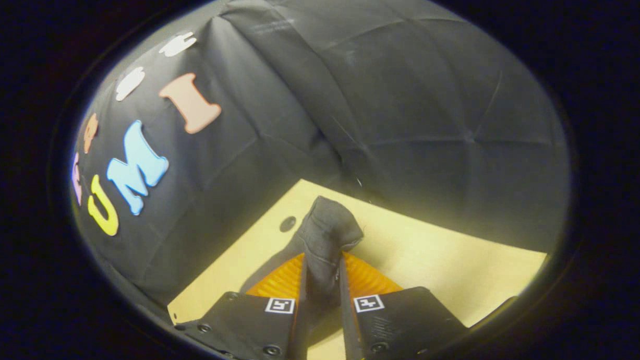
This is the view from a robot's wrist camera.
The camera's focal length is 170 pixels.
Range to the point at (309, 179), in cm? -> 75.1 centimetres
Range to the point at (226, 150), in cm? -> 55.4 centimetres
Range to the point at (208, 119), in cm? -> 48.8 centimetres
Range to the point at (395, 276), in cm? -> 17.0 centimetres
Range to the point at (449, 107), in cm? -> 25.5 centimetres
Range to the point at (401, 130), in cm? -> 40.3 centimetres
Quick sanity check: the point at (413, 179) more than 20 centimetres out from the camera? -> yes
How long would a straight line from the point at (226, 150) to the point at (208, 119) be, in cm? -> 16.2 centimetres
